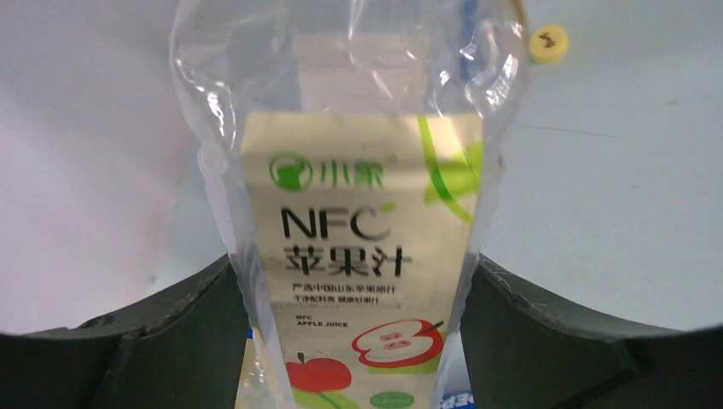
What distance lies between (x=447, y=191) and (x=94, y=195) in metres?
0.637

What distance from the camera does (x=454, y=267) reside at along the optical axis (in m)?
0.092

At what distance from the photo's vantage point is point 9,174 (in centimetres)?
47.4

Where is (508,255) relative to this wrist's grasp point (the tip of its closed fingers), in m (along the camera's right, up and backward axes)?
(0.125, -0.025, -0.160)

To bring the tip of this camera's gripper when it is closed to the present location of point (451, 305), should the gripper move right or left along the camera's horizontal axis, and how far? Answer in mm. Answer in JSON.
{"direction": "right", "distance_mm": 27}

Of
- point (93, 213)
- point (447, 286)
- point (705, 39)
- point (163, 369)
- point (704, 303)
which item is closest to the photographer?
point (163, 369)

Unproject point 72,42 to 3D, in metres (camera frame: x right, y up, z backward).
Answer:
(-0.399, 0.223, -0.497)

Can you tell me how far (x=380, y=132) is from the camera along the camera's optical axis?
2.79 inches

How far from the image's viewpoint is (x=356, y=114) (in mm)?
70

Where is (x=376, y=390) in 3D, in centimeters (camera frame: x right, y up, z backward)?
(0.4, -6.6, -13.0)

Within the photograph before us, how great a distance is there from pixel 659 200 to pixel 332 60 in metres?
0.288

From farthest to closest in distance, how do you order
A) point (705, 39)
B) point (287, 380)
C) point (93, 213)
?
point (93, 213) → point (705, 39) → point (287, 380)

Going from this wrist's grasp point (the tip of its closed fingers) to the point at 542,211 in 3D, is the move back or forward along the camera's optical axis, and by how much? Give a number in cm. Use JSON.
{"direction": "forward", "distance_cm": 15.0}

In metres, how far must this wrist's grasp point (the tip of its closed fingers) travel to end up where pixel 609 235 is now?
0.222

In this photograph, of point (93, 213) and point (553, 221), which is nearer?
point (553, 221)

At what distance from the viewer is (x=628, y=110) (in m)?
0.276

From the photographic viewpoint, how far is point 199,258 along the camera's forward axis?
56.2 cm

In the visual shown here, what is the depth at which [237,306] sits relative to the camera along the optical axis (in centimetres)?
11.7

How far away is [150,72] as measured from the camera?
577 millimetres

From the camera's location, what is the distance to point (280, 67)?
71mm

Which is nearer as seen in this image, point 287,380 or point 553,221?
point 287,380

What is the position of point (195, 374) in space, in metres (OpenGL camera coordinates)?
(-0.041, -0.042, -0.089)

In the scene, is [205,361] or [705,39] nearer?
[205,361]

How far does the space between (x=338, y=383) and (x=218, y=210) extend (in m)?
0.477

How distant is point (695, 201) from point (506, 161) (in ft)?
0.429

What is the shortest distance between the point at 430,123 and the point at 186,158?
0.653 metres
